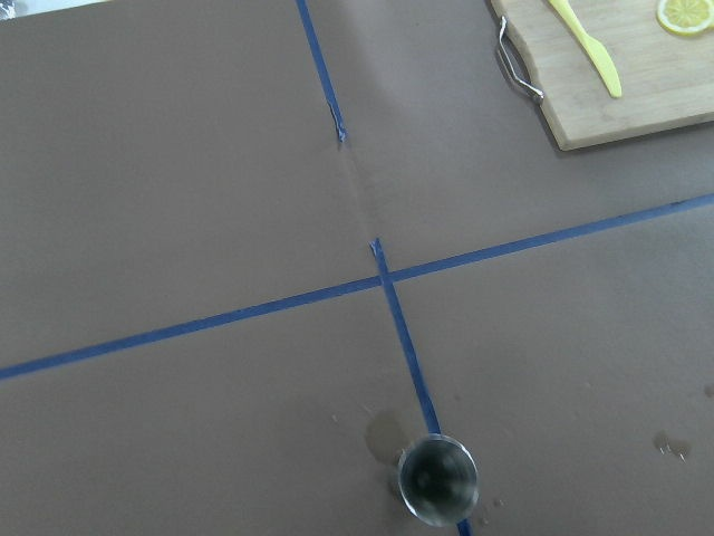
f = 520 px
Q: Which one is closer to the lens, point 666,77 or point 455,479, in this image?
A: The closer one is point 455,479.
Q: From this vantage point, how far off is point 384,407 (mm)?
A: It's roughly 434mm from the lens.
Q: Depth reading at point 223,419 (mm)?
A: The camera is 429mm from point 223,419.
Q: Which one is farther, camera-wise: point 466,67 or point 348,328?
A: Point 466,67 is further.
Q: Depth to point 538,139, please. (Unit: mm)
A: I'd estimate 535mm.
